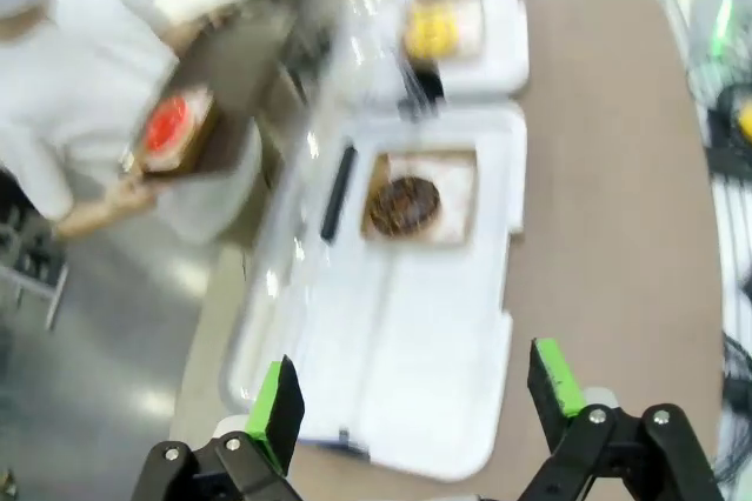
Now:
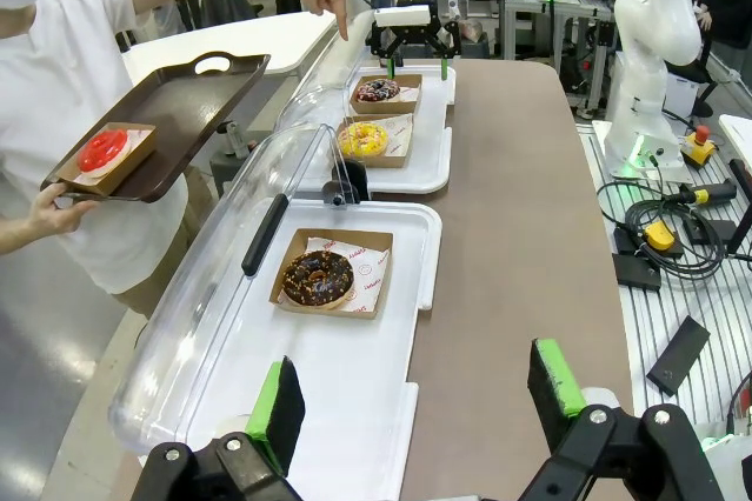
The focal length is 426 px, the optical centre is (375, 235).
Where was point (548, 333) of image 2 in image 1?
[642, 252]
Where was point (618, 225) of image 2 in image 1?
[710, 112]
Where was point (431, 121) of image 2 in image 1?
[502, 8]
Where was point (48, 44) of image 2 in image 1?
[73, 29]
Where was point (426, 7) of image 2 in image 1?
out of view
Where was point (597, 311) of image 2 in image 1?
[691, 226]
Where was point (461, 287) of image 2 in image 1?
[552, 202]
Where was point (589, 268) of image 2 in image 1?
[683, 176]
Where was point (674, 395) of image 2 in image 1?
out of view
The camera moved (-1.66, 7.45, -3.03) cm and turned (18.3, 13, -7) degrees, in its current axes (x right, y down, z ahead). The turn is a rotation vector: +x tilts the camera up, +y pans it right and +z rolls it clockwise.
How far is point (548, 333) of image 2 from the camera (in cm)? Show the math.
Match in image 1: (642, 252)
Lens distortion: too large to triangulate
Depth by eye: about 48.7 cm
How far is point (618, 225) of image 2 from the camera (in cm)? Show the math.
Match in image 1: (710, 112)
Lens distortion: too large to triangulate
Depth by eye: about 76.7 cm
